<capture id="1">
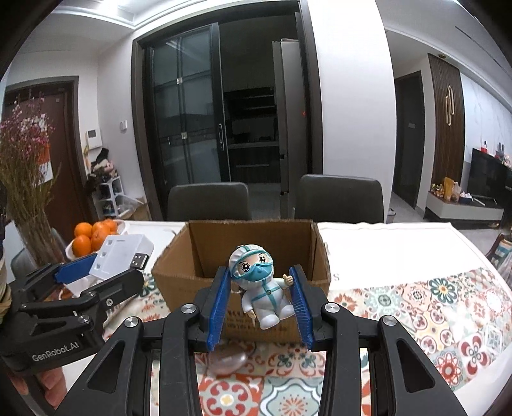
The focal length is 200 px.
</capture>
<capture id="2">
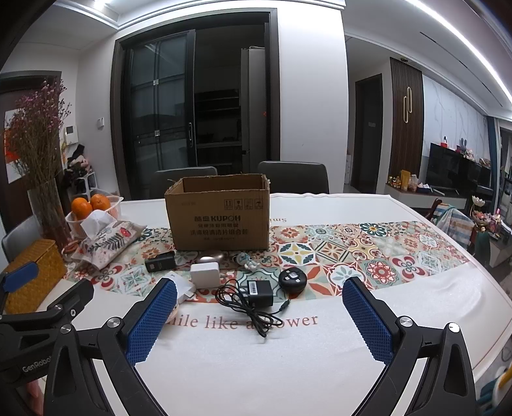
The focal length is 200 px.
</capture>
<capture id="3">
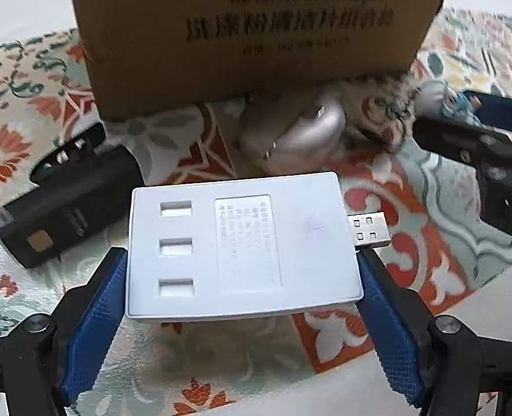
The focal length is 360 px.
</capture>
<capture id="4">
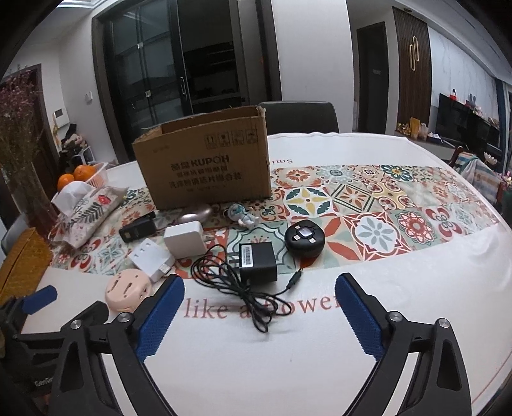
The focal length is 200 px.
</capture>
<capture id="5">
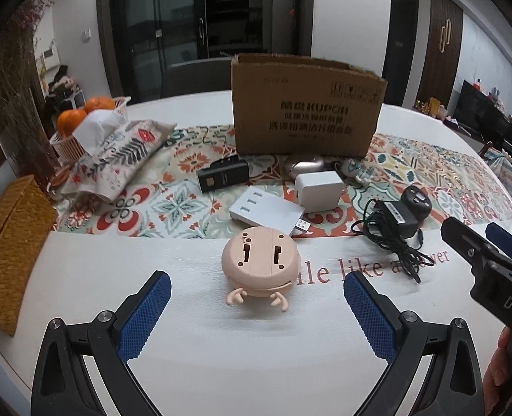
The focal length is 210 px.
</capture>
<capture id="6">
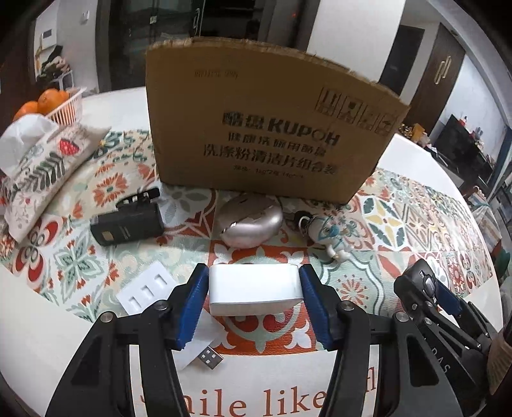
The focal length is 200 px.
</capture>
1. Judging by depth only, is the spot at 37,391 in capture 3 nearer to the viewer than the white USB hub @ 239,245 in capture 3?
Yes
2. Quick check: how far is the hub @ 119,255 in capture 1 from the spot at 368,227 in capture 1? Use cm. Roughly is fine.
66
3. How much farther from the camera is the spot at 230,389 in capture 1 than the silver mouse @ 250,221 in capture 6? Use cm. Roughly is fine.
4
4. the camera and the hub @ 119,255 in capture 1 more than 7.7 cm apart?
Yes
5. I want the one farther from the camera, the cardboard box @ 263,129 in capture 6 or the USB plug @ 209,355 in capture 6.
cardboard box
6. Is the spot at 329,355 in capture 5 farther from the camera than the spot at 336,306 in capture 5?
No
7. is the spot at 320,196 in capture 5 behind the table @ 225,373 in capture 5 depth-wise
Yes
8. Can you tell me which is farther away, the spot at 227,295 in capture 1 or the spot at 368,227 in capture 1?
spot at 368,227 in capture 1
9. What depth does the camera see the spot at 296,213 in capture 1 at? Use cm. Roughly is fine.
82
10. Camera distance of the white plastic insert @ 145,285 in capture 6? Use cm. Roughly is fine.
12
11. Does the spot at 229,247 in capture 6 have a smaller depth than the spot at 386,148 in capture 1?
Yes
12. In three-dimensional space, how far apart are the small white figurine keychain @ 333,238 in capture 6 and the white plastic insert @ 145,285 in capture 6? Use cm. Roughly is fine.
17
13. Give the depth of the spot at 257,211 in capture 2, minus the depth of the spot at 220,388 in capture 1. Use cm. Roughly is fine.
22
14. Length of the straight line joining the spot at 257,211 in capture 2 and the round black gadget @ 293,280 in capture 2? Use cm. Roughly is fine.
16
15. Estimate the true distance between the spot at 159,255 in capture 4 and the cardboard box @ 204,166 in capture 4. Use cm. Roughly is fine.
16
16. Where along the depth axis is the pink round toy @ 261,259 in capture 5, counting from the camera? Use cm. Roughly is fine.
17
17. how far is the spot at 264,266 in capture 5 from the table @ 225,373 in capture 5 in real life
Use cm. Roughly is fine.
10
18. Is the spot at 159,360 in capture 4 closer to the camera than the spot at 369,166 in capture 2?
Yes
